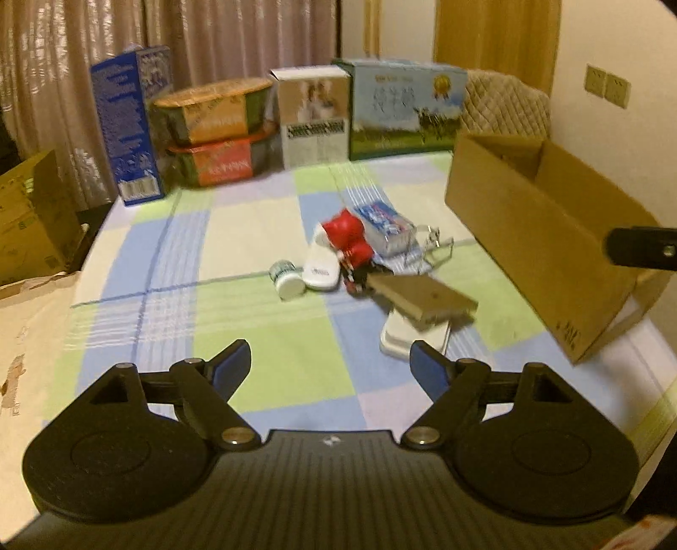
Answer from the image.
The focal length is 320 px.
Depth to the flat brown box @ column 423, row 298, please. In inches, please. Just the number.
11.0
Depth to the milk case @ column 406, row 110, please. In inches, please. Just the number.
21.6
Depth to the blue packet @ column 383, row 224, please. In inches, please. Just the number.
15.2
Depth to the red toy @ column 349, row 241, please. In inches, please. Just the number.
14.0
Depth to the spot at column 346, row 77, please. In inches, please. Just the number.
18.8
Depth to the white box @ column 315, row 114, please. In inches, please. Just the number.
20.1
